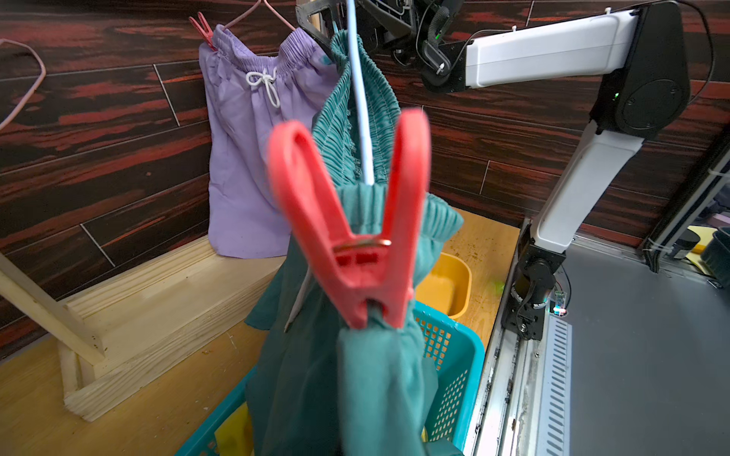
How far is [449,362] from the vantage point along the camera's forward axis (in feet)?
1.320

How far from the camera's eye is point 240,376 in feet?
1.389

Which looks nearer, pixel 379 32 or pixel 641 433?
pixel 379 32

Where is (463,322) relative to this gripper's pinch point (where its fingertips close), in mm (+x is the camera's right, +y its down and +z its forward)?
(177, 118, 411)

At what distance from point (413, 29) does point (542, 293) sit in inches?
18.70

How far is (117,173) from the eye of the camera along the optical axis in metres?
0.500

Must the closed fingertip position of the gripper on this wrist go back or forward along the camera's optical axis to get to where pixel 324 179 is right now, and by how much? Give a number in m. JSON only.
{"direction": "back", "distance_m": 0.033}

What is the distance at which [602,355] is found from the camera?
0.463 meters

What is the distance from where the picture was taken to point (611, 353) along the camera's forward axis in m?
0.464

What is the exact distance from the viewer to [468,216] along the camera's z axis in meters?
0.777

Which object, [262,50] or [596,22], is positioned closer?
[596,22]

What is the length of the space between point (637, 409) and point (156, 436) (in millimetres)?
721

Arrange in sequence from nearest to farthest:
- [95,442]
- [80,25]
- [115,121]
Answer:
[95,442], [80,25], [115,121]

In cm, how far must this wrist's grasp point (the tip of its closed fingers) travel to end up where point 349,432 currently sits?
3.1

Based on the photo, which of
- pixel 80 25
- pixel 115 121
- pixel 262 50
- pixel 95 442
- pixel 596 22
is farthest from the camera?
pixel 262 50

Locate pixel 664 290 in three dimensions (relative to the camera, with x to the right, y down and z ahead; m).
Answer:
(0.655, 0.125, 0.577)

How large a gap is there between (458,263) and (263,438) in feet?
1.651

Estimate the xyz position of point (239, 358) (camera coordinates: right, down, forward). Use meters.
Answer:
(-0.235, 0.209, 0.446)

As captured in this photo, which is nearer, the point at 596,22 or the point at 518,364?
the point at 596,22

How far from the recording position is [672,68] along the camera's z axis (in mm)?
268

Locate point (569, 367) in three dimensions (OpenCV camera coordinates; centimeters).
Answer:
(33.9, 22.2, 44.4)

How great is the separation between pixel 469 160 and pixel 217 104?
0.654 metres

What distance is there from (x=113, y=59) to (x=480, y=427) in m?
0.696

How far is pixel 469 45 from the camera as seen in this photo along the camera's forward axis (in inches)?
12.80

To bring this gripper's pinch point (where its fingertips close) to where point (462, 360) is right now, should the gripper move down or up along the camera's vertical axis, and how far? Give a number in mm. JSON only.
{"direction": "down", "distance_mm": 128}

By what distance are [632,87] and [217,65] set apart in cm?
63.7

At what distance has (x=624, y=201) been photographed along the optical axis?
2.052 ft
